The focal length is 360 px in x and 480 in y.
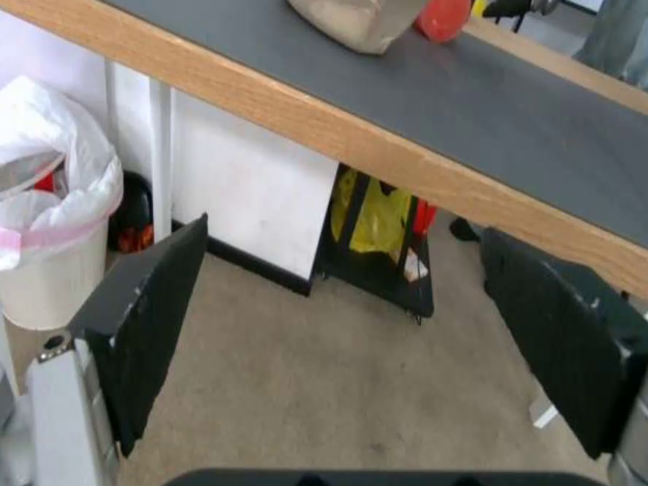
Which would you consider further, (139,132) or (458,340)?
(458,340)

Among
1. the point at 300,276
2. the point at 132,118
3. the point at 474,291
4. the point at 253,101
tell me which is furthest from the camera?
the point at 474,291

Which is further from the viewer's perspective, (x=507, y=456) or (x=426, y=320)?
(x=426, y=320)

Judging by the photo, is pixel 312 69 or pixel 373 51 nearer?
pixel 312 69

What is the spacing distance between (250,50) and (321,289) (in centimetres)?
105.7

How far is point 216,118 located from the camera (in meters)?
1.019

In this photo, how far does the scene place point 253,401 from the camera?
960mm

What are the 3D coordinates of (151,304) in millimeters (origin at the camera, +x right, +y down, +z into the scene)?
(-45, 12, 92)

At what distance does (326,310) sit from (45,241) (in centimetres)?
78.7

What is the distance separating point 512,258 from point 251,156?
100.9 centimetres

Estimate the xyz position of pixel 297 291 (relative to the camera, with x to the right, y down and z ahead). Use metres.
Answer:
(-0.092, 0.125, 1.228)

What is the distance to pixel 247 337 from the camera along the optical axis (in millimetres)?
1072

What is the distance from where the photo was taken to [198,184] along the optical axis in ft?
3.675

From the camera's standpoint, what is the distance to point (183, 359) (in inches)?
38.52

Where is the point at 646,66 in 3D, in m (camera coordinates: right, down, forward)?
(0.921, -0.378, 1.047)

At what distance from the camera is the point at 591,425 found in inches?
3.30

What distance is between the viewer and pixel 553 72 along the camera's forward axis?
52.5 cm

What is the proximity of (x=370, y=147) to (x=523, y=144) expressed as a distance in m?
0.137

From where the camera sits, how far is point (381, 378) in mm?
1108

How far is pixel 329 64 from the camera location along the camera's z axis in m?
0.256

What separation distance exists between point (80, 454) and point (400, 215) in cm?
127.8

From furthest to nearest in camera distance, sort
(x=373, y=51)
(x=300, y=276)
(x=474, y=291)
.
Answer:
(x=474, y=291)
(x=300, y=276)
(x=373, y=51)

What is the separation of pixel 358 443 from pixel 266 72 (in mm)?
892
